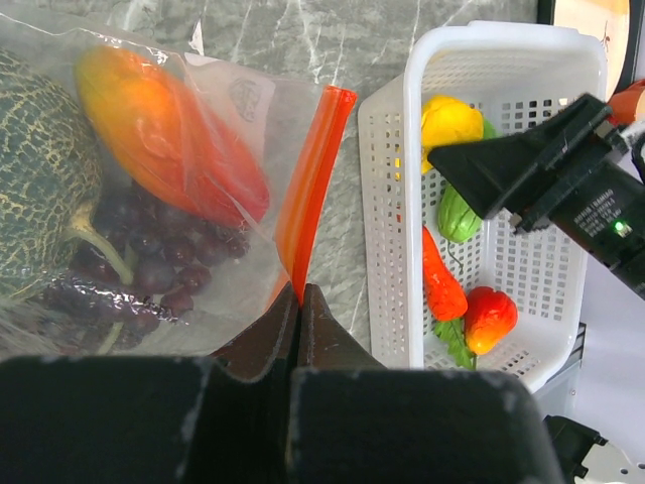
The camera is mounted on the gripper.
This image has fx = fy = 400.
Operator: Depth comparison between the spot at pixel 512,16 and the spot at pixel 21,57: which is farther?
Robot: Checking the spot at pixel 512,16 against the spot at pixel 21,57, the farther from the camera turns out to be the spot at pixel 512,16.
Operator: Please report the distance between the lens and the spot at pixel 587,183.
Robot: The camera is separated from the spot at pixel 587,183 by 26.3 centimeters.
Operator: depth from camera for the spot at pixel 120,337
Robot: Seen from the camera, the spot at pixel 120,337 lies at a depth of 27.6 centimeters.
